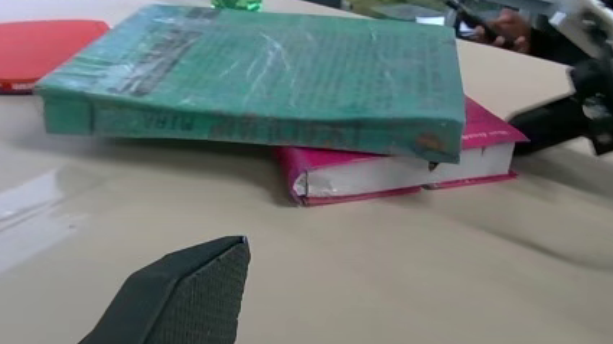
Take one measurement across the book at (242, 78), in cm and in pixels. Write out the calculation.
Actual size ≈ 24.2 cm
Edges: (63, 65), (464, 94)
Apparent size = sqrt((464 - 63)^2 + (94 - 65)^2) = 402 px
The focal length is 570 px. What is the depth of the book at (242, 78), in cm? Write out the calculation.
Depth = focal length * actual size / apparent size = 570 * 24.2 / 402 = 34.3 cm
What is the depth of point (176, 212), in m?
0.29
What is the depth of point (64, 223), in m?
0.27
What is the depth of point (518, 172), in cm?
38.9
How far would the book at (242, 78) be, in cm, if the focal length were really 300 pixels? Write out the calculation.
Depth = focal length * actual size / apparent size = 300 * 24.2 / 402 = 18.1 cm
